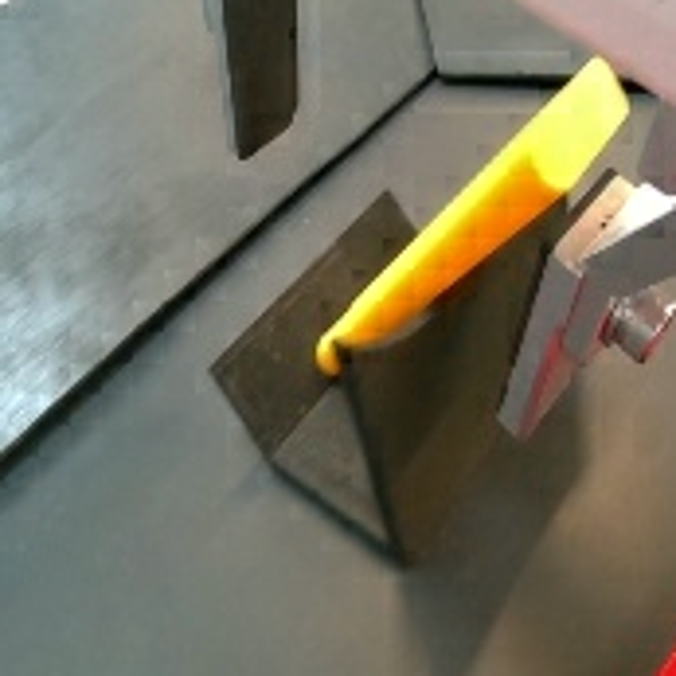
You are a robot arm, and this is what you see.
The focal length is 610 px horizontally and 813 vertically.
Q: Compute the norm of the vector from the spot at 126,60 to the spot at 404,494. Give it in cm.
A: 33.1 cm
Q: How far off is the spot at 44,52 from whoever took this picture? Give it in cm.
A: 40.9 cm
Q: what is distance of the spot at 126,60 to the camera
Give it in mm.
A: 423 mm
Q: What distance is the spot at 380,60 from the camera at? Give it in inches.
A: 19.4 in
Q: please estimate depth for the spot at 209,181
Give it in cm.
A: 41.5 cm
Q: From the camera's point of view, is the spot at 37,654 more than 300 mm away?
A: no
